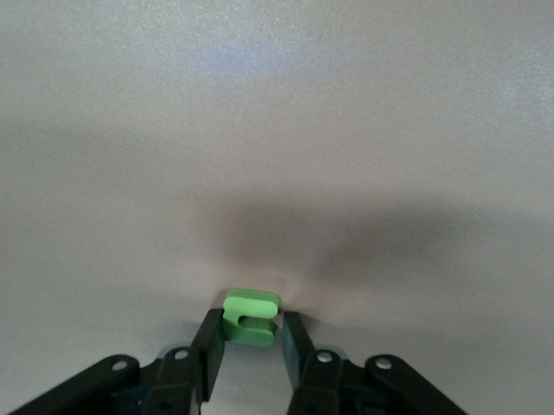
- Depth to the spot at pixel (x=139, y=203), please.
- 14.7 centimetres
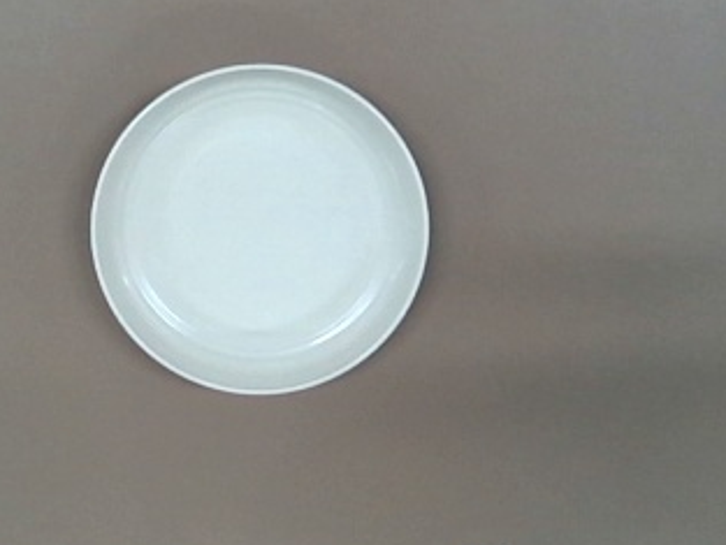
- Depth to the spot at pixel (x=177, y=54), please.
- 51.8 centimetres
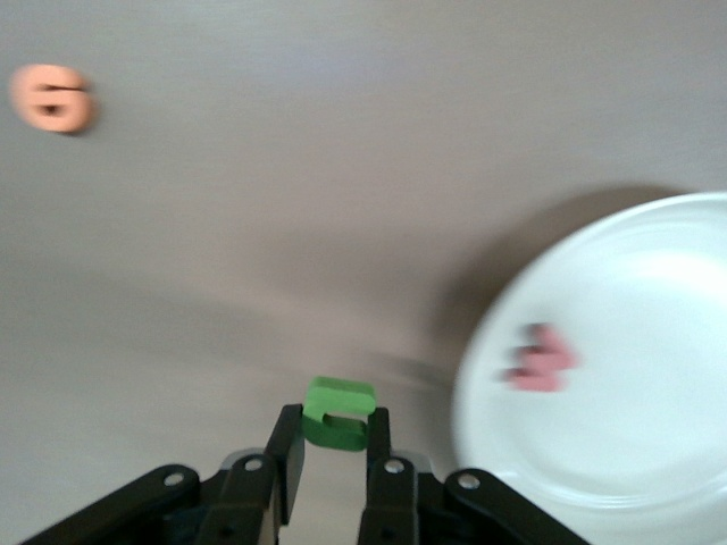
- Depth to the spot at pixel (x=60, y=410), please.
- 23.4 centimetres
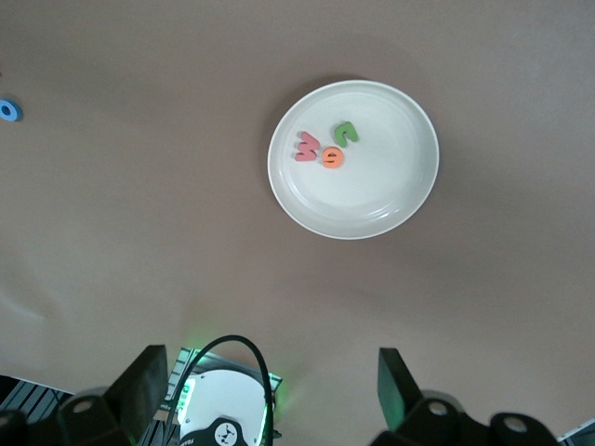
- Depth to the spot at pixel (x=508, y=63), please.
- 37.6 centimetres
